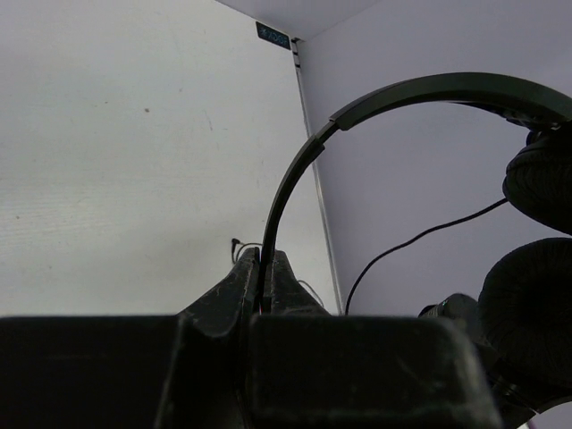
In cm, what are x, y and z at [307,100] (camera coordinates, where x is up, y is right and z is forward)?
(28.3, 6.7, 84.6)

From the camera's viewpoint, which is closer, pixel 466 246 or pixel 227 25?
pixel 227 25

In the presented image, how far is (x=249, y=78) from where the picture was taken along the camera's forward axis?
0.657 meters

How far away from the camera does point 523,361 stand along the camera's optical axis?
0.153 metres

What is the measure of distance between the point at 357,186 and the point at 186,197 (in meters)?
0.426

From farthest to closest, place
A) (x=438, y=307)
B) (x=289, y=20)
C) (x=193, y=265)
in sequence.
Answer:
1. (x=289, y=20)
2. (x=193, y=265)
3. (x=438, y=307)

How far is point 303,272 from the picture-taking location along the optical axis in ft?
2.337

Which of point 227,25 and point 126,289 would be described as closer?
point 126,289

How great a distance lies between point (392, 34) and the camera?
708 millimetres

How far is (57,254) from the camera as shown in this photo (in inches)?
15.02

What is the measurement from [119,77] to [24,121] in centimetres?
13.5

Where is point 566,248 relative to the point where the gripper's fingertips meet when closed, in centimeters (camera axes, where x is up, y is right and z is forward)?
(0.3, 13.3, 0.5)

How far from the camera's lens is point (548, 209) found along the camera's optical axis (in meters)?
0.134

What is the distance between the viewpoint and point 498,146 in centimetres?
62.6

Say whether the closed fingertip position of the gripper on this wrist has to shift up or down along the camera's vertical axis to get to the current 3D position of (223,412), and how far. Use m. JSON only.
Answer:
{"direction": "down", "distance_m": 0.020}

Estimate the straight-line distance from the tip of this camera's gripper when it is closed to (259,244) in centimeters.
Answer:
47.6

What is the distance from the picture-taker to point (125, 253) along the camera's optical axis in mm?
439

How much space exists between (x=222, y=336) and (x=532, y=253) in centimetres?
16.4

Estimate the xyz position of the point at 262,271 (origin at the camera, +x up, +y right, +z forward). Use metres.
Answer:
(-0.020, -0.006, 0.129)

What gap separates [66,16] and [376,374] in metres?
0.534

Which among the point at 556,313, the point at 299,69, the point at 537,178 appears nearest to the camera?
the point at 537,178

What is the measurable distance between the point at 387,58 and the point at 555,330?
0.694 meters

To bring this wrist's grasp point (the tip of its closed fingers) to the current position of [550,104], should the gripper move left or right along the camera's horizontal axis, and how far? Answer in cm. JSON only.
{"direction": "right", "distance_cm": 9.0}

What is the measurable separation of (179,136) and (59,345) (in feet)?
1.720

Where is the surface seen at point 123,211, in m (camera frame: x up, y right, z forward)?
(0.008, -0.198, 0.444)

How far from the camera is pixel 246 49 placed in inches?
25.98

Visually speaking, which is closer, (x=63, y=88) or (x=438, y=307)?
(x=438, y=307)
